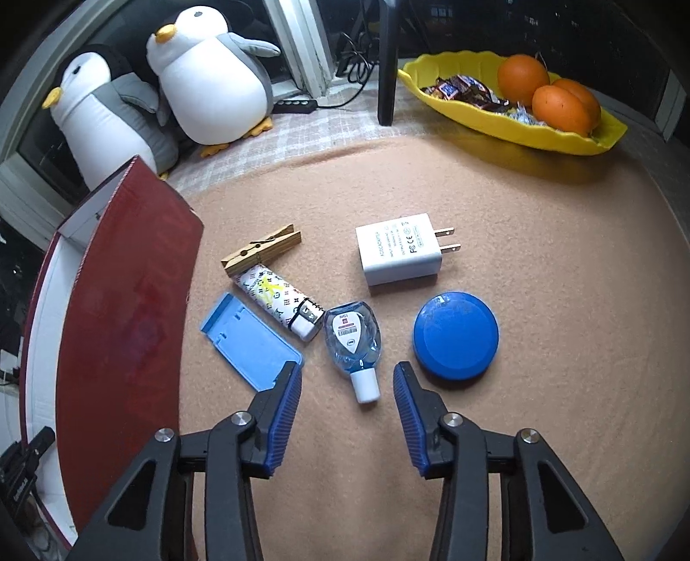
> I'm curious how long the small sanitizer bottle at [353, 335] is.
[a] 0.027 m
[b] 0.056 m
[b] 0.056 m
